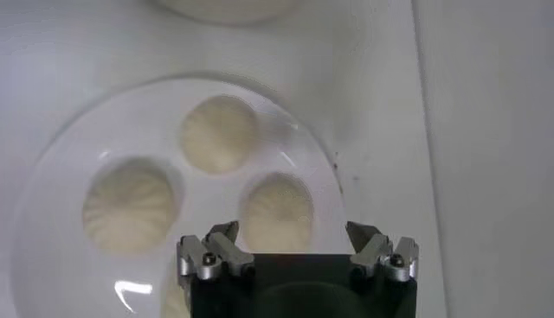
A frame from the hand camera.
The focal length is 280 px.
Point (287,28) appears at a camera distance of 0.361 m.
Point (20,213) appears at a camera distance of 0.252 m.
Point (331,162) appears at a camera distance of 0.350 m.
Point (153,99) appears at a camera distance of 0.292 m.
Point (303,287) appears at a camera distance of 0.137 m.
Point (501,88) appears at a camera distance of 0.396 m.
